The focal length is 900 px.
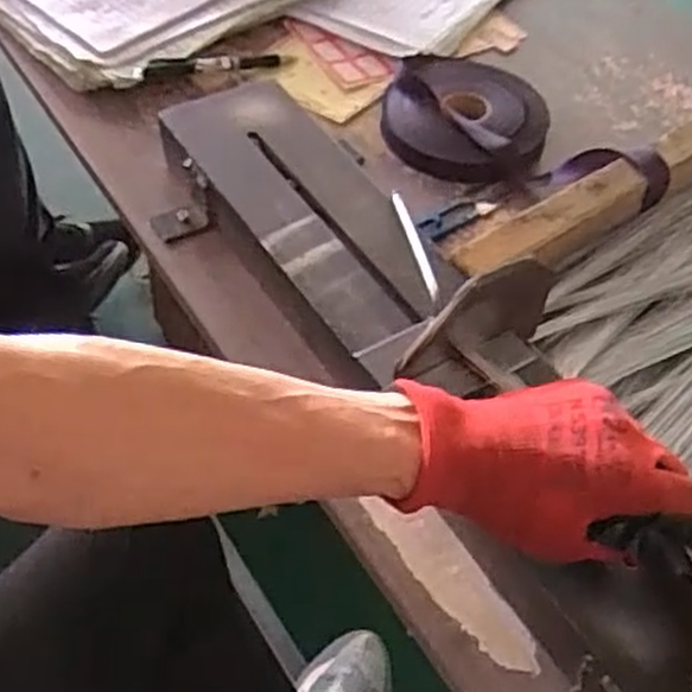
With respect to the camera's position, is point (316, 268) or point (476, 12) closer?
point (316, 268)

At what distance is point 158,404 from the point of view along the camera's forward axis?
1.257 ft

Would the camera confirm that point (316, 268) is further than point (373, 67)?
No

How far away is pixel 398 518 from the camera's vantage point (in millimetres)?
530

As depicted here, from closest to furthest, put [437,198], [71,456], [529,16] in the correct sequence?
[71,456]
[437,198]
[529,16]

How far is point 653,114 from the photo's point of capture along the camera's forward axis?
0.802m

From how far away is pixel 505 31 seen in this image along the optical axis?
85.5 cm

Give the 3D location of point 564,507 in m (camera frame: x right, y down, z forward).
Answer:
(0.100, 0.074, 0.406)

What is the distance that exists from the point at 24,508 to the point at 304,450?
120mm

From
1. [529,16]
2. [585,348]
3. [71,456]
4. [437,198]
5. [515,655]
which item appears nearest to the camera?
[71,456]

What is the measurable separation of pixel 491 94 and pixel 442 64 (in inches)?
2.41

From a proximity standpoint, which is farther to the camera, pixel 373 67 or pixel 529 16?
pixel 529 16

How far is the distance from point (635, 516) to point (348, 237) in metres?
0.285

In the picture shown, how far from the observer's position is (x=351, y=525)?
520mm

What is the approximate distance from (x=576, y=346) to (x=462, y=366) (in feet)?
0.341

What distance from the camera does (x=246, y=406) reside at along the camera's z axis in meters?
0.398

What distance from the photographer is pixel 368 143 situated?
0.752 metres

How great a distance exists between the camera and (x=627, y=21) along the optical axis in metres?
0.882

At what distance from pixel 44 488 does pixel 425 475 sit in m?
0.165

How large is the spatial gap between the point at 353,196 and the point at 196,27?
0.290m

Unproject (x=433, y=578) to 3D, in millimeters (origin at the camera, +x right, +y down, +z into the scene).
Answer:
(50, 132, 506)

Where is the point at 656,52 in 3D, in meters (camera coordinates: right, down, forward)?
(0.286, -0.270, 0.826)

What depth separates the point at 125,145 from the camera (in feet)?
2.545
